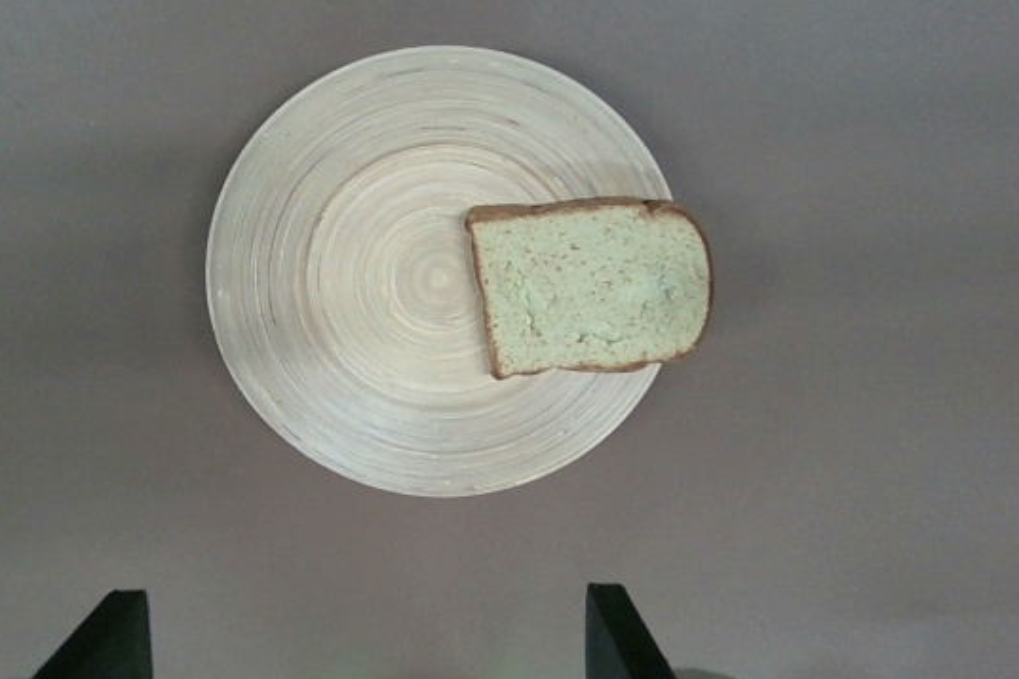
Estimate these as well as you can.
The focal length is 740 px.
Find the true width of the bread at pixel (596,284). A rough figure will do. around 139 millimeters
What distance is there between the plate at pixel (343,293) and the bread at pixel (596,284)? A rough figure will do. around 166 millimeters
